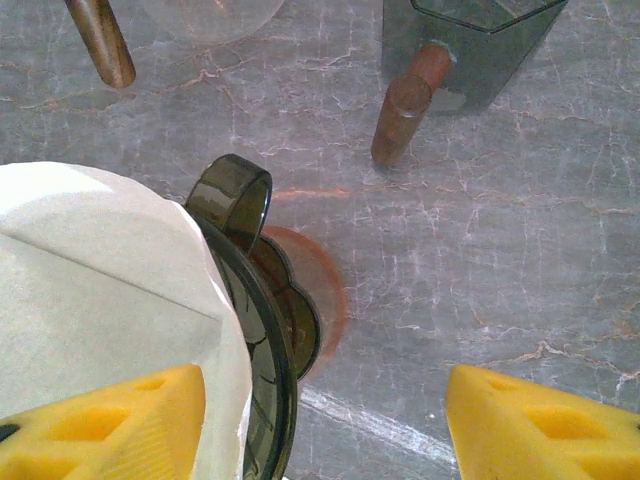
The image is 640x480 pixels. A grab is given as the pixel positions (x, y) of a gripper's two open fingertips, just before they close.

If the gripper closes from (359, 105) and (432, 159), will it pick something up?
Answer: Yes

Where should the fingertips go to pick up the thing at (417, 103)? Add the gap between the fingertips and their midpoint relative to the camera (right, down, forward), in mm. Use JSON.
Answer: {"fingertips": [[366, 86], [429, 164]], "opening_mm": 51, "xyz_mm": [36, -55, 193]}

